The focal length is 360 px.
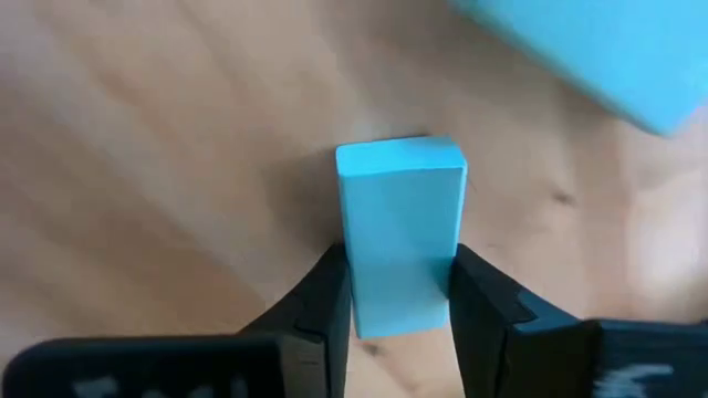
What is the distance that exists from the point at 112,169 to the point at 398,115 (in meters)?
0.074

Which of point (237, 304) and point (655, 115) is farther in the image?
point (237, 304)

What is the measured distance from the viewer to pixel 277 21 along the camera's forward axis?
0.077 metres

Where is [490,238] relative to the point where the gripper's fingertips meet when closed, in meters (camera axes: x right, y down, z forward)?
(0.034, -0.005, 0.015)

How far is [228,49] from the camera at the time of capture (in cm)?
7.9

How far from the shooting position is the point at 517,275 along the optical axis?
13.7cm

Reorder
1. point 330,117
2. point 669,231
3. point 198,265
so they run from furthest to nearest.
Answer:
1. point 669,231
2. point 198,265
3. point 330,117

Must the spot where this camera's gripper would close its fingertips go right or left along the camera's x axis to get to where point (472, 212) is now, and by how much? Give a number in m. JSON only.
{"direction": "right", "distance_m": 0.025}

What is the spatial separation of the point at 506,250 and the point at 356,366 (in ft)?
0.263

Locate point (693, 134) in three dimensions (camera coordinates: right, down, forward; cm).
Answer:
(10.1, -2.0, 10.9)

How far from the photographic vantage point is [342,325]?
0.290ft

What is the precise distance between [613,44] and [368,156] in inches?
2.10

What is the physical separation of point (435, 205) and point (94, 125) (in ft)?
0.269

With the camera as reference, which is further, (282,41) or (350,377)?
(350,377)

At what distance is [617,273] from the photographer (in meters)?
0.145

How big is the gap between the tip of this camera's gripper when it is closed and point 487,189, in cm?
3.6

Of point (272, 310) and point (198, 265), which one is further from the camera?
point (198, 265)

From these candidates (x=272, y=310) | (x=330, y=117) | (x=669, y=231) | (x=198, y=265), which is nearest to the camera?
(x=272, y=310)

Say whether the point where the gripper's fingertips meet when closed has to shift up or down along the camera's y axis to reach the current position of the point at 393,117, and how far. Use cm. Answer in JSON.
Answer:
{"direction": "up", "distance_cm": 4.0}

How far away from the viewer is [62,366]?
0.036m

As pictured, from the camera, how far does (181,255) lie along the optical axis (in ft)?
0.358

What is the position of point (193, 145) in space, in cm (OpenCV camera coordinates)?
(-4.2, -1.4, 9.0)

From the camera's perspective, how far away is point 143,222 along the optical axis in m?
0.101

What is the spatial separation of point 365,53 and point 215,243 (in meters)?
0.070

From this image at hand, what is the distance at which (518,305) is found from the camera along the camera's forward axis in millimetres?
69

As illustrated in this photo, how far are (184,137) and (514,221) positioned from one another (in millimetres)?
103

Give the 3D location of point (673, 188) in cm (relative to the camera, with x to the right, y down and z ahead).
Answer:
(10.6, -0.4, 12.1)
